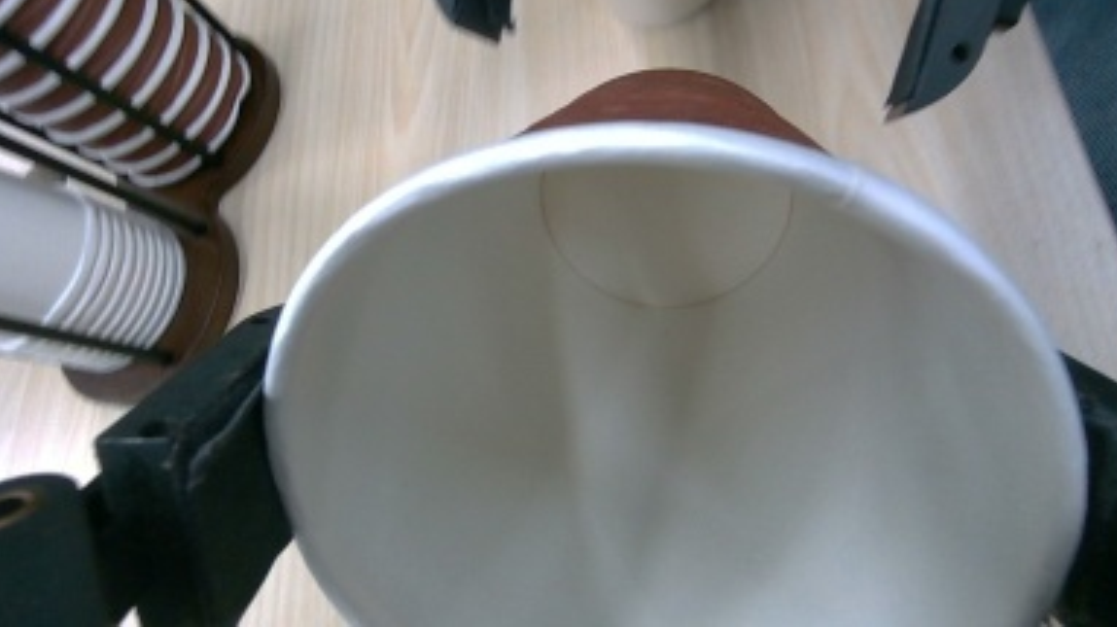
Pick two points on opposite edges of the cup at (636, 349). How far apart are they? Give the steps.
True span: about 7.6 cm
Endpoints: (272, 349), (1054, 349)
Span in pixels = 1054 - 272 = 782 px
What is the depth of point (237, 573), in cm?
6.5
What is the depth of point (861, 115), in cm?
23.0
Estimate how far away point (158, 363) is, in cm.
28.2
